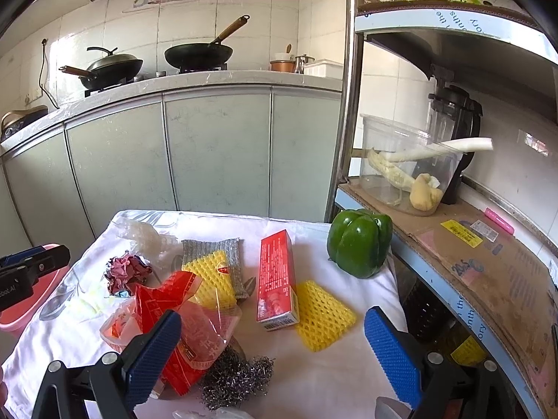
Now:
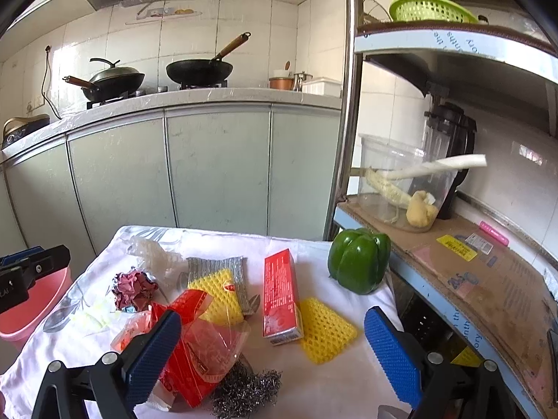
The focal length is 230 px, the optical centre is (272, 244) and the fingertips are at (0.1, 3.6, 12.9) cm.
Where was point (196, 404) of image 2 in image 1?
[184, 392]
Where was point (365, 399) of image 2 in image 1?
[363, 390]
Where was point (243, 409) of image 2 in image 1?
[232, 398]
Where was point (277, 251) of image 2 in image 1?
[274, 232]
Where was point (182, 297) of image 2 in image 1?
[170, 279]
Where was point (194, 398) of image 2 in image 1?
[182, 385]
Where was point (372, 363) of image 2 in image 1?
[371, 352]
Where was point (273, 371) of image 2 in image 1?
[265, 358]
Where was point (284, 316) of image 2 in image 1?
[279, 300]
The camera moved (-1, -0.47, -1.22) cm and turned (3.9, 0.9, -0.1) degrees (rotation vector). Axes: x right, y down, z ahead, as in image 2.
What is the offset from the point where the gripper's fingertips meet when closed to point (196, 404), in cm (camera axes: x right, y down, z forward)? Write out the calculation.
Same point in image 1: (184, 392)
Lens distortion: too large to triangulate
Depth ≈ 14.9 cm
Right of the camera ≈ -6.3 cm
Down from the camera ≈ 13.2 cm
Offset = (right, down, depth) − fingertips = (-6.3, 13.2, 14.9) − (0.1, 3.6, 12.9) = (-6.4, 9.6, 2.0) cm
Would closing now pinch that exact spot? no
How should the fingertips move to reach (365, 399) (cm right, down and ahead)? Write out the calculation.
Same point in image 1: (363, 390)
Lens distortion: too large to triangulate
Depth ≈ 18.0 cm
Right of the camera ≈ 9.5 cm
Down from the camera ≈ 15.8 cm
Offset = (right, down, depth) − fingertips = (9.5, 15.8, 18.0) − (0.1, 3.6, 12.9) = (9.4, 12.2, 5.1) cm
Would closing now pinch that exact spot? no
